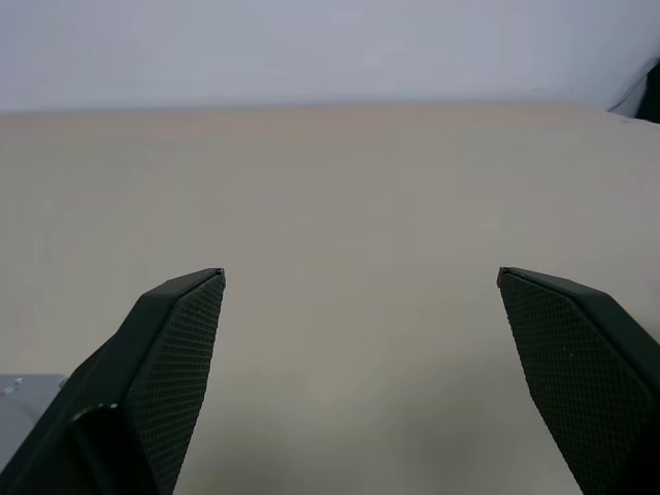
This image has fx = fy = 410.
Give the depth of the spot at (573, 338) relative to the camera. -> 7.2 centimeters
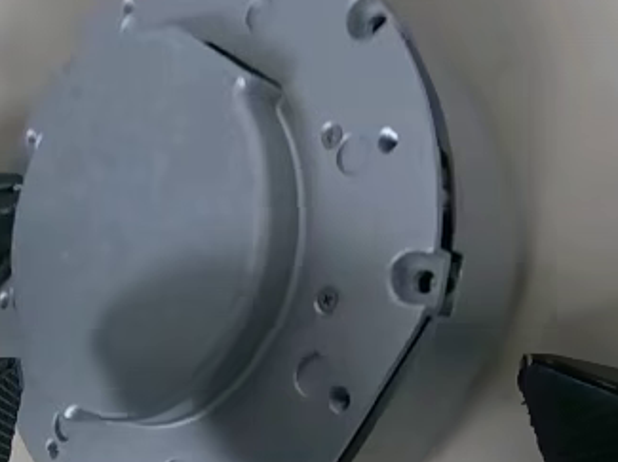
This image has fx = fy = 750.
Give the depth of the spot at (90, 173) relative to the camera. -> 11.9 centimeters
